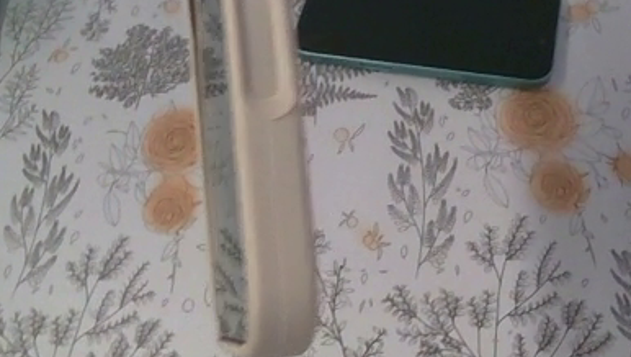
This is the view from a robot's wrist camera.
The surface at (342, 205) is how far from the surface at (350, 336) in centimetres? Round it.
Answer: 7 cm
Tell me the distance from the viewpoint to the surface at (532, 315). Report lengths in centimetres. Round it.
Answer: 32 cm
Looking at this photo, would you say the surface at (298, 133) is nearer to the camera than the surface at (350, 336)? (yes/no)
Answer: yes
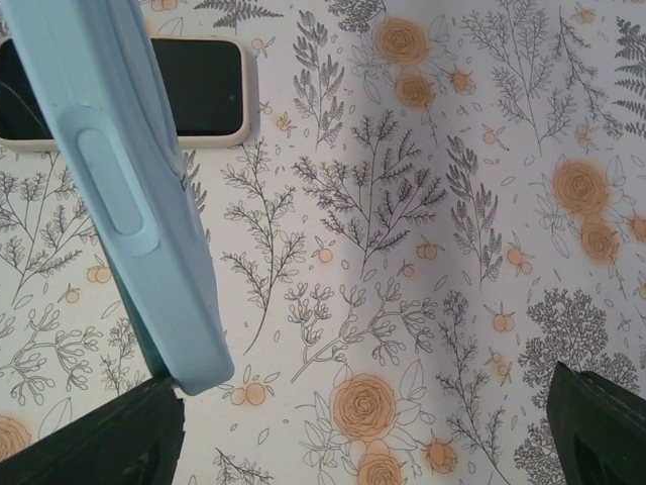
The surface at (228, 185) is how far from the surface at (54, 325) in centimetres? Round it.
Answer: 13 cm
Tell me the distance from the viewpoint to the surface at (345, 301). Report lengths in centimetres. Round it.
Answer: 28 cm
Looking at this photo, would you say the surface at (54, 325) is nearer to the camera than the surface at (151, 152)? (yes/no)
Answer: no
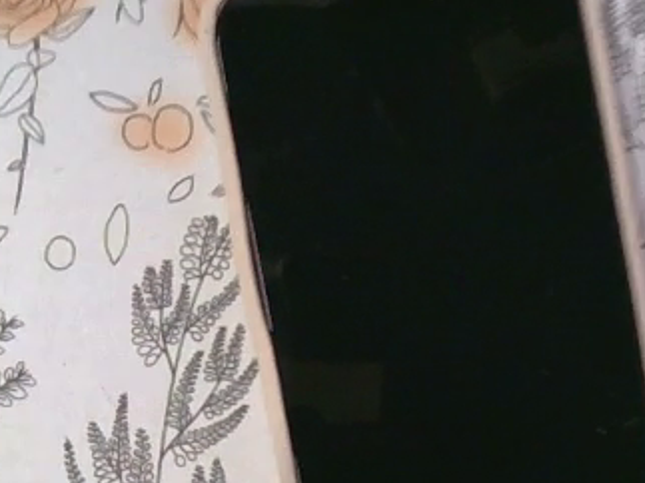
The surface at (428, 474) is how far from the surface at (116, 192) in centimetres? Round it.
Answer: 8 cm
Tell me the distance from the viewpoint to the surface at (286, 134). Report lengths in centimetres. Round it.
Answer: 17 cm
